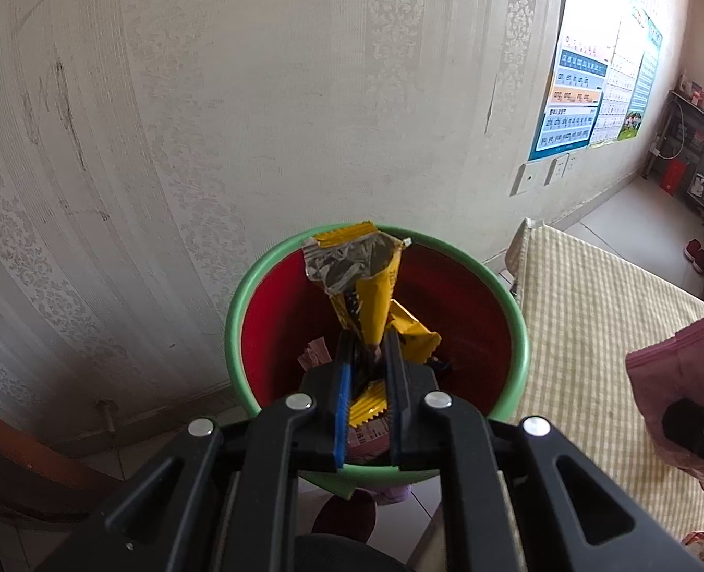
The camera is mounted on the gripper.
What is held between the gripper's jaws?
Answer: A crumpled yellow and silver wrapper
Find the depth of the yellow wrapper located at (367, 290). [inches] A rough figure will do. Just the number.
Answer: 4
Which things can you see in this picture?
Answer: A round bin with wrappers in it, a black gripper, a checked cloth, posters on a patterned wall, wall sockets and a dark shelf.
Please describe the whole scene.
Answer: A black gripper holds a piece of packaging over a round bin with a green rim and a red inside, which already has some rubbish in it. The bin stands by a pale patterned wall, next to a surface covered with a checked cloth. Posters hang on the wall at the upper right, with a dark shelf further back.
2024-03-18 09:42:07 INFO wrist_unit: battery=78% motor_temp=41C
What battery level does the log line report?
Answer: 78%
